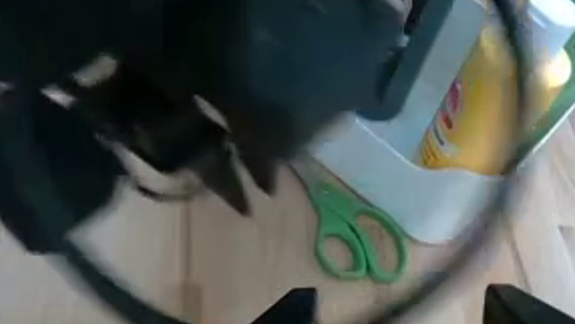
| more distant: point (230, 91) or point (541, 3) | Point (541, 3) |
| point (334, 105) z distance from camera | 0.198 m |
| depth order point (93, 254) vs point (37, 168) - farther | Point (93, 254) |
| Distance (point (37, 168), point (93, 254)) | 0.154 m |
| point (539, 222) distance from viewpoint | 0.439 m |
